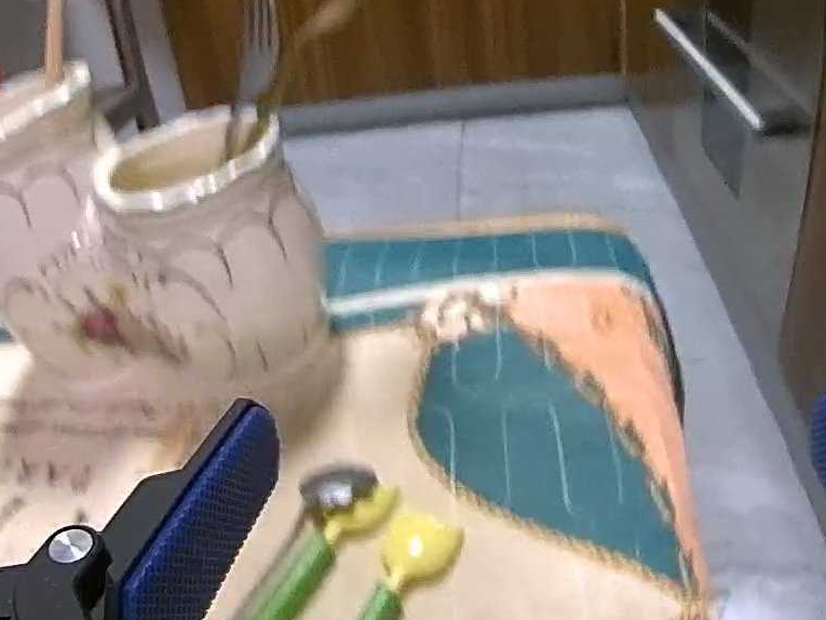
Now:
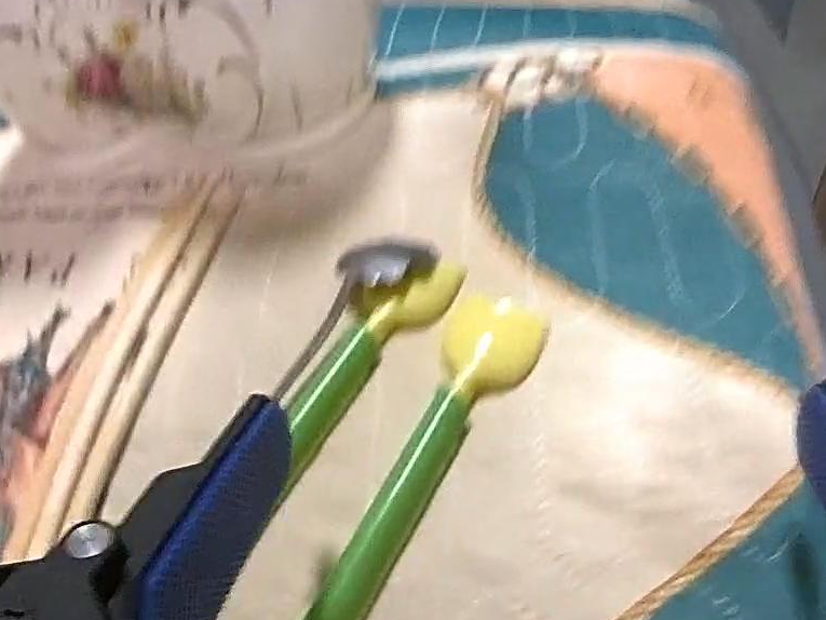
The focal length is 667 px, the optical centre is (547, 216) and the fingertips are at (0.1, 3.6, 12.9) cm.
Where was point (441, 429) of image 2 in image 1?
[381, 614]
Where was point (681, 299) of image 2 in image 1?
[572, 506]
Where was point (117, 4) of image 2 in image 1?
[108, 269]
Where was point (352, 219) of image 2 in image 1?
[312, 446]
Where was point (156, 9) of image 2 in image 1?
[141, 279]
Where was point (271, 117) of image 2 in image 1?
[242, 364]
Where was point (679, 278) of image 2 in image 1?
[571, 488]
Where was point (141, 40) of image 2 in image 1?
[132, 301]
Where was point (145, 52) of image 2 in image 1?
[135, 311]
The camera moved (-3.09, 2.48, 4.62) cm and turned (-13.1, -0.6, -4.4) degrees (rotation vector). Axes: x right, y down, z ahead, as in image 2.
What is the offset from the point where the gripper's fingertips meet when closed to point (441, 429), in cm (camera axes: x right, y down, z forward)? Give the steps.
Match in image 1: (381, 614)
Lens distortion: too large to triangulate
Estimated depth: about 14.3 cm
Right of the camera: about -2.4 cm
Down from the camera: about 4.8 cm
Offset = (right, down, depth) - fingertips = (-2.4, 4.8, 14.3) - (0.1, 3.6, 12.9) = (-2.5, 1.2, 1.4) cm
Is that point where the fingertips would close? maybe
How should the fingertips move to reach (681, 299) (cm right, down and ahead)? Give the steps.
Match in image 1: (572, 506)
Lens distortion: noticeable, but triangulation still works here
With the camera's turn undone = (572, 506) rotated by (13.1, 0.6, 4.4) degrees = (562, 340)
Parallax in x = 562 - 681 = -119 px
Pixels from centre = 562 - 547 = 15 px
Depth = (focal length * move right - pixels from centre * move ahead) / parallax = (667 * (-3.09) - 15 * 4.62) / (-119) = (-2061.03 - 69.3) / (-119) = -2130.33 / (-119) = 17.9 cm
Right of the camera = (x - centre x) * depth / focal length = (681 - 547) * 17.9 / 667 = 3.6 cm
Down from the camera = (y - centre y) * depth / focal length = (299 - 216) * 17.9 / 667 = 2.2 cm
Offset = (right, down, depth) - fingertips = (3.6, 2.2, 17.9) - (0.1, 3.6, 12.9) = (3.5, -1.4, 5.0) cm
Is that point where the fingertips would close? no
